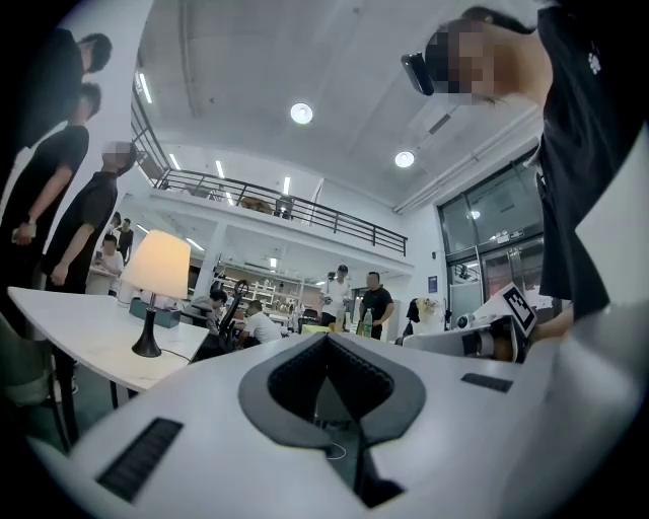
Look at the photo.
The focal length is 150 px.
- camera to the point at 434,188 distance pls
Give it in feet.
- 12.7 feet
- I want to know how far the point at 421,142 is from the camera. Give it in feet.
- 10.3 feet
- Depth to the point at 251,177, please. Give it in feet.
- 17.3 feet
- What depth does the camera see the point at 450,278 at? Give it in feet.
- 11.7 feet
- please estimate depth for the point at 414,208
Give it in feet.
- 16.2 feet
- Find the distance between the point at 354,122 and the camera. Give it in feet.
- 11.0 feet
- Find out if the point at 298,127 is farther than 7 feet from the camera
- yes
